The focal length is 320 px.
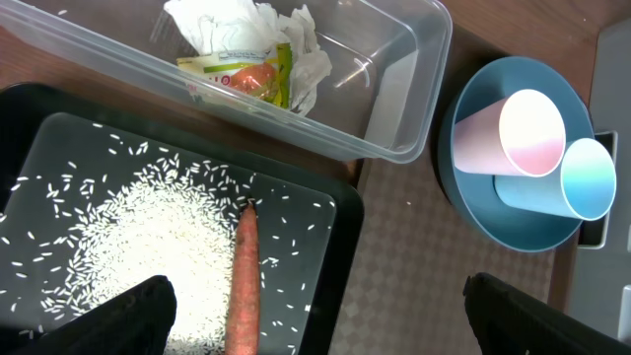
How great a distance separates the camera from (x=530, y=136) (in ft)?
0.98

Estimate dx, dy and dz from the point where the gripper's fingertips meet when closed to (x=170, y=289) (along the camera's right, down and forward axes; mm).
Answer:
(-44, 0, 2)

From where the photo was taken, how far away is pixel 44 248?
9.25 inches

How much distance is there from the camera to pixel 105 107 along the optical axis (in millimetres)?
247

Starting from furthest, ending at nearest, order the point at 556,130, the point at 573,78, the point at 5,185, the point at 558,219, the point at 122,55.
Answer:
the point at 573,78
the point at 558,219
the point at 556,130
the point at 5,185
the point at 122,55

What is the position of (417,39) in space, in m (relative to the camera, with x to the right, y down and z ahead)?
(0.084, -0.117, 0.270)

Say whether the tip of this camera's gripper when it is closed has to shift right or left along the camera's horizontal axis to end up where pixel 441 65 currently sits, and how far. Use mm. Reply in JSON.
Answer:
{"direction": "right", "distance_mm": 94}

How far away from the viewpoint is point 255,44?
25.4cm

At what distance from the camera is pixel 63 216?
0.786 feet

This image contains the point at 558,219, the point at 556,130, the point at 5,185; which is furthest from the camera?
the point at 558,219

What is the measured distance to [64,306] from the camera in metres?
0.24

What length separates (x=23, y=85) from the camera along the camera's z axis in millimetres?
225

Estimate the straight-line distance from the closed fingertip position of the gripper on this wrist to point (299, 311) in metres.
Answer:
0.21

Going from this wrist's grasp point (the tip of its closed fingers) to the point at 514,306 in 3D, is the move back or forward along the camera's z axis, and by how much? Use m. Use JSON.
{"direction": "back", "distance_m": 0.023}

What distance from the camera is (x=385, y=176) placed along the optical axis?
0.33m

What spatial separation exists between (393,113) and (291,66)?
0.312 feet

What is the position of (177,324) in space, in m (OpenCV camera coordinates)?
(-0.113, 0.118, 0.256)

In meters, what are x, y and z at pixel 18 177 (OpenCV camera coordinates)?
(-0.220, 0.000, 0.233)

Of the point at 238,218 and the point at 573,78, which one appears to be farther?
the point at 573,78

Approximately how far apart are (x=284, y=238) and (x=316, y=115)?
0.388 ft

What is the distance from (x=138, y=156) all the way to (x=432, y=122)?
0.29 m

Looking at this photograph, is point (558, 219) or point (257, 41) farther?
point (558, 219)

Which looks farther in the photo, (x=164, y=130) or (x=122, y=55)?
(x=164, y=130)

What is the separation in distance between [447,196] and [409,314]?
0.13 meters

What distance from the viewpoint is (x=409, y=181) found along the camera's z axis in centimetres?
33.5

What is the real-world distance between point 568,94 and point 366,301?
1.052 feet

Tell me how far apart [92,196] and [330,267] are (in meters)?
0.20
